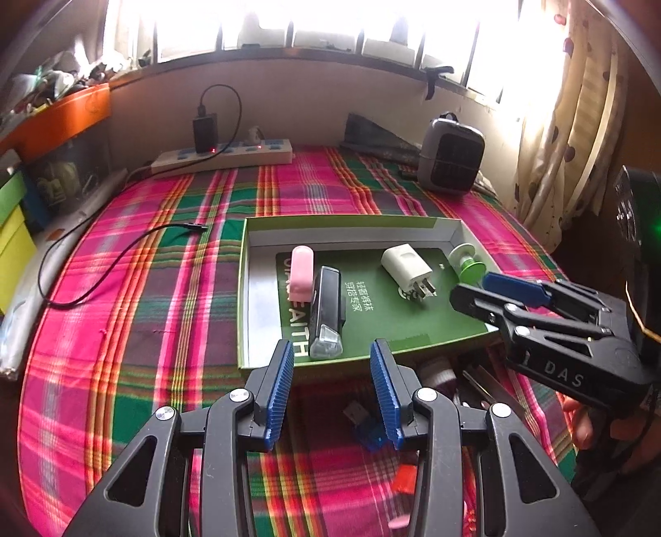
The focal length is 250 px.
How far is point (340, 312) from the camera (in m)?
0.175
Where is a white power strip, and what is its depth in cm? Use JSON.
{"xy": [274, 151], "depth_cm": 38.3}
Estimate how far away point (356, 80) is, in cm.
39.7
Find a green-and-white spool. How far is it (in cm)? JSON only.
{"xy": [469, 269], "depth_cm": 22.8}
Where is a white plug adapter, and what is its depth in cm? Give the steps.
Pixel: (403, 262)
Edges: (391, 247), (429, 295)
Size in pixels = √((429 - 391)² + (295 - 247)²) = 61 px
Actual size ≈ 5.9 cm
Depth = focal length × actual size / size in pixels = 250 × 5.9 / 61 = 24.2 cm
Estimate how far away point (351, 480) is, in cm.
12.0
